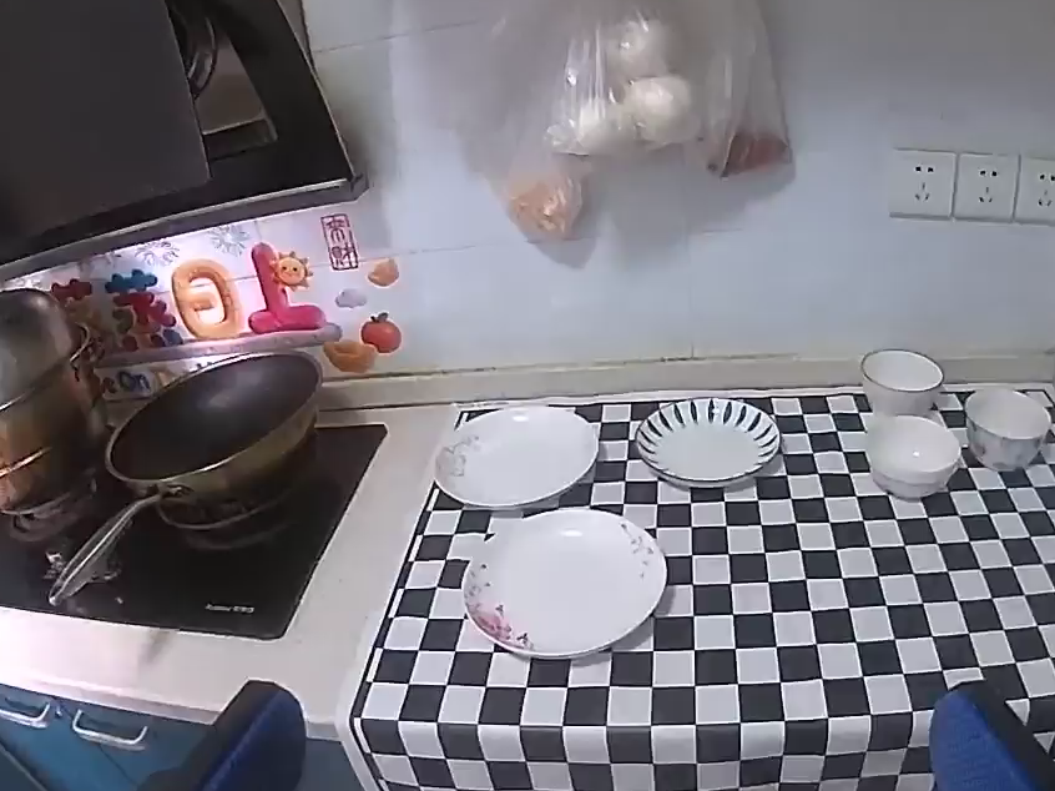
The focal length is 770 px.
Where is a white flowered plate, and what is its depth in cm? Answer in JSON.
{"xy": [556, 584], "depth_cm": 84.7}
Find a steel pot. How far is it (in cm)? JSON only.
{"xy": [9, 376], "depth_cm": 85.2}
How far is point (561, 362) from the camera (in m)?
1.162
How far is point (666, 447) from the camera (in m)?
1.039
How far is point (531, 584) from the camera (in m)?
0.851
